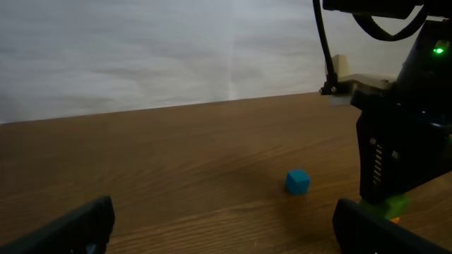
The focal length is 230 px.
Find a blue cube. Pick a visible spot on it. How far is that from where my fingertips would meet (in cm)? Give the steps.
Where the fingertips would meet: pixel (221, 212), depth ≈ 9.6 cm
Blue cube: pixel (297, 180), depth ≈ 34.8 cm
Forward = object depth − fingertip depth = 34.8 − 9.6 = 25.2 cm
Right of the fingertips ≈ 11.6 cm
Down from the fingertips ≈ 4.5 cm
Total distance = √(forward² + right² + down²) = √(25.2² + 11.6² + 4.5²) = 28.1 cm
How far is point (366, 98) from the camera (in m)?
0.18
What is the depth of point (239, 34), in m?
0.61
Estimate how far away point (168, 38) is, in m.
0.56
